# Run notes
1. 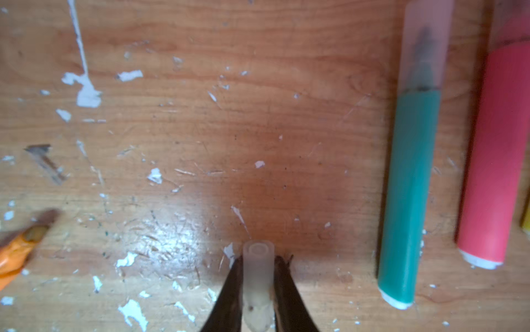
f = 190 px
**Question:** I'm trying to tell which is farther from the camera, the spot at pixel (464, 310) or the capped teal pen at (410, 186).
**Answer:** The spot at pixel (464, 310)

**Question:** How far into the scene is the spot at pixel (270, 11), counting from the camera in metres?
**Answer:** 0.081 m

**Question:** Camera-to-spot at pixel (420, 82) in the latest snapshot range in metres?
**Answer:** 0.078 m

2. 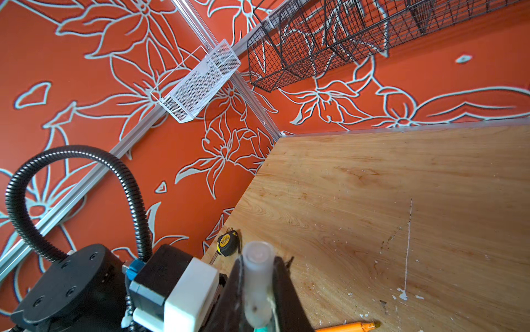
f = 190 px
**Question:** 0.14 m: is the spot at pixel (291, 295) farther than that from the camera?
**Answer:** No

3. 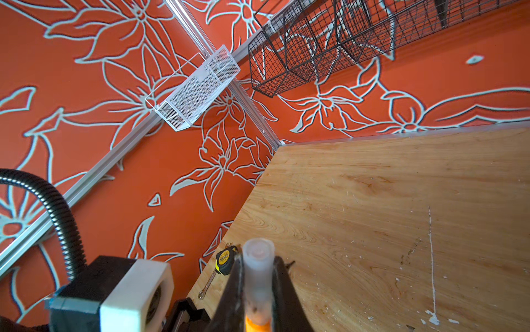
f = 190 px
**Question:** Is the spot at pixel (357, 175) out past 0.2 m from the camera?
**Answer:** Yes

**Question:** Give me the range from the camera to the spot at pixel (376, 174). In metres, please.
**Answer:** 0.466 m

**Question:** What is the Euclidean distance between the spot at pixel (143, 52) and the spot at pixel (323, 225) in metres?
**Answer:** 0.703 m

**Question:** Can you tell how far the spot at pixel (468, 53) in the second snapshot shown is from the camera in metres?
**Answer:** 0.349 m

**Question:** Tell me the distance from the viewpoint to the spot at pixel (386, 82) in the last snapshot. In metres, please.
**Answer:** 0.453 m

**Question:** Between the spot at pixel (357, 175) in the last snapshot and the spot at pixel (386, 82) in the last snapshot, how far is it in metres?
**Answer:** 0.227 m

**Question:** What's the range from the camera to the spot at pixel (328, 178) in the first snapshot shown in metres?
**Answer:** 0.094 m

